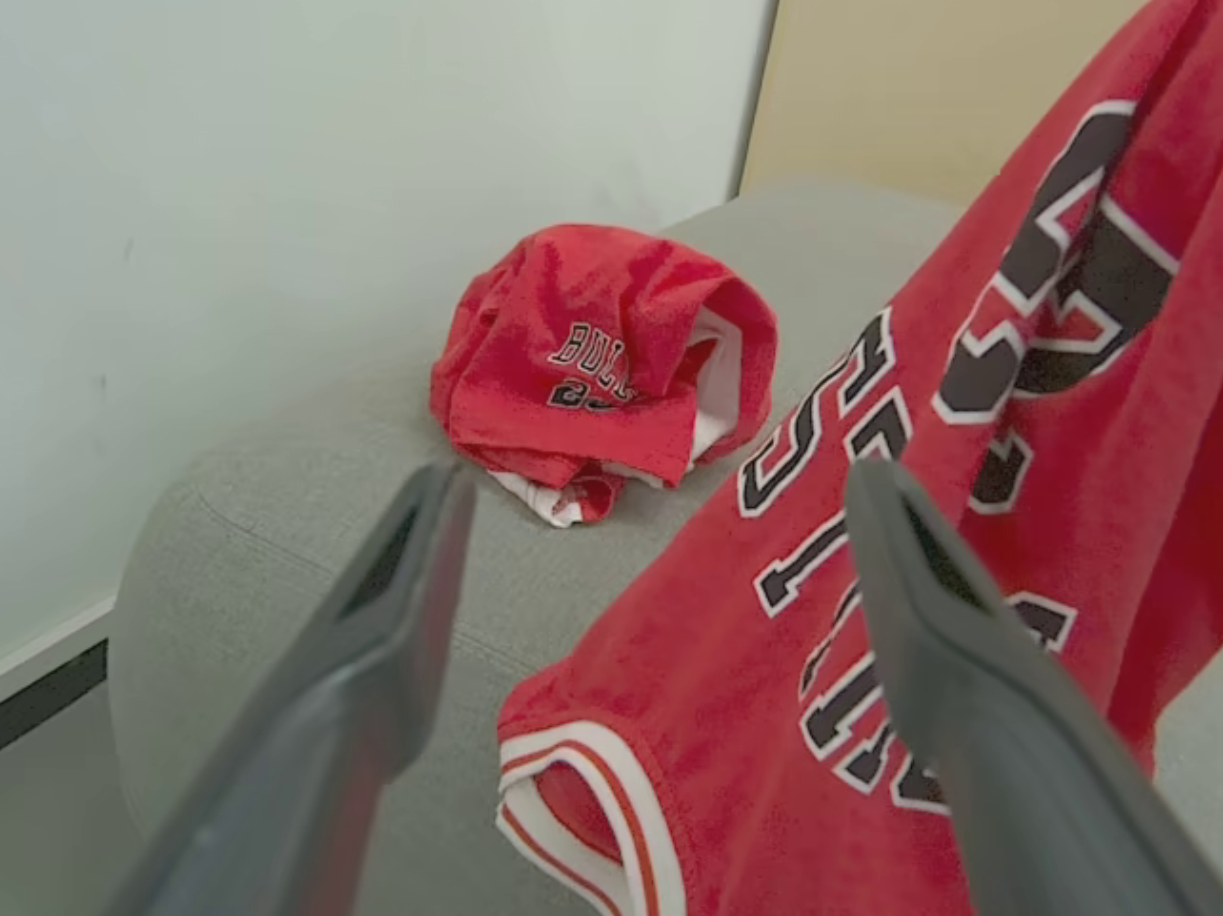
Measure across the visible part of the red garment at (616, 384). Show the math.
Physical size ≈ 14.0 cm
Opposite edges: (520, 245), (681, 478)
Apparent size = √((681 − 520)² + (478 − 245)²) = 283 px
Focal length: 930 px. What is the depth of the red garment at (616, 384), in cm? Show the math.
Distance = focal length × physical size ÷ apparent size = 930 × 14.0 ÷ 283 = 46.0 cm
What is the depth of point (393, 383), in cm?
51.8
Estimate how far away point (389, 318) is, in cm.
92.3
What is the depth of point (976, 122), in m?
1.417
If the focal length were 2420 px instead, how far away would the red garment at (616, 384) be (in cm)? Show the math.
Distance = focal length × physical size ÷ apparent size = 2420 × 14.0 ÷ 283 = 119.7 cm
